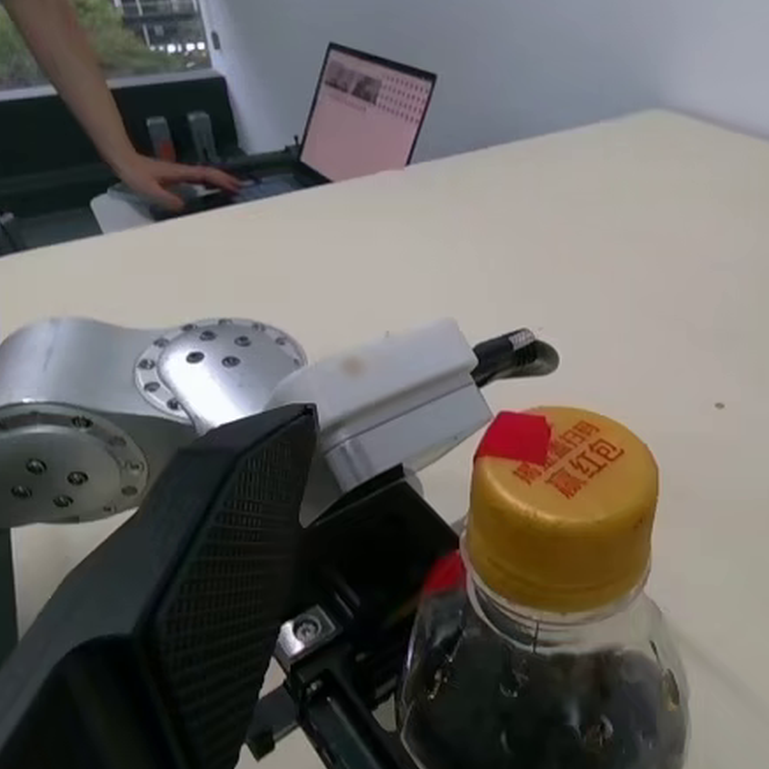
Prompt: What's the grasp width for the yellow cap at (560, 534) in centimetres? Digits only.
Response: 2.6

